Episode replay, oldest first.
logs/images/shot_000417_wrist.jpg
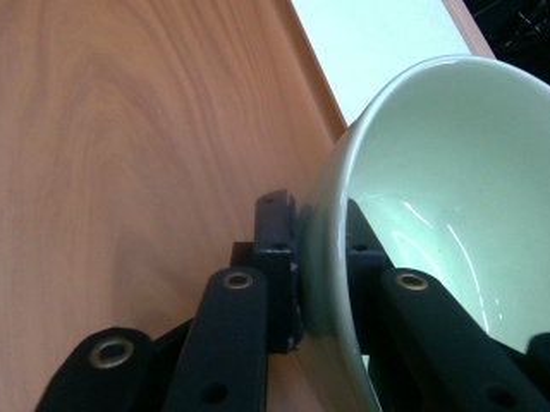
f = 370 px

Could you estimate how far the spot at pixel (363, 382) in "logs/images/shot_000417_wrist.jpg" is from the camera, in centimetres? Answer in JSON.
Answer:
{"result_cm": 6.6}
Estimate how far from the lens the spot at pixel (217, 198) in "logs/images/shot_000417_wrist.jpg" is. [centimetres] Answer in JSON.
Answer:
{"result_cm": 19.1}
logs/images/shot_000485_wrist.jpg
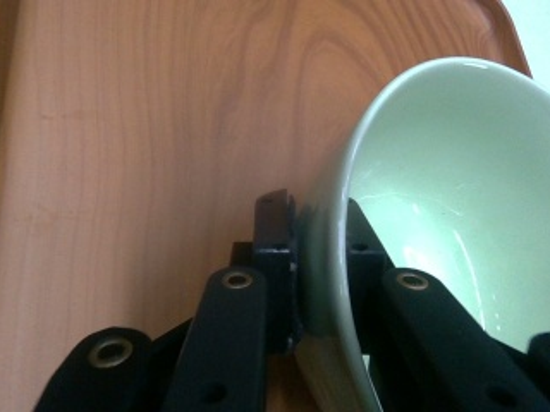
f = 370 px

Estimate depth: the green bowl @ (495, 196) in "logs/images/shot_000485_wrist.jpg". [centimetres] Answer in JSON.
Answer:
{"result_cm": 13.5}
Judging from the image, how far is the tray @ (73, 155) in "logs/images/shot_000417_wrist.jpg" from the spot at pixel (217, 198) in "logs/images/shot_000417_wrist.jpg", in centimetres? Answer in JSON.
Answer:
{"result_cm": 6.9}
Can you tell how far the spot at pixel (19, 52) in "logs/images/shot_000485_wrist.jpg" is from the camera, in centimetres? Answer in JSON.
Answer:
{"result_cm": 11.9}
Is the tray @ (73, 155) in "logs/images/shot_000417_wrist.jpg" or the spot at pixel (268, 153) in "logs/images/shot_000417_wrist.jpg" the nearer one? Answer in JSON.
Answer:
{"result": "tray @ (73, 155) in \"logs/images/shot_000417_wrist.jpg\""}
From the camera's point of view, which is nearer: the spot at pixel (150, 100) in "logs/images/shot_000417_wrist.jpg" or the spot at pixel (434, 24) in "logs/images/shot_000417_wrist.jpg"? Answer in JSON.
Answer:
{"result": "spot at pixel (150, 100) in \"logs/images/shot_000417_wrist.jpg\""}
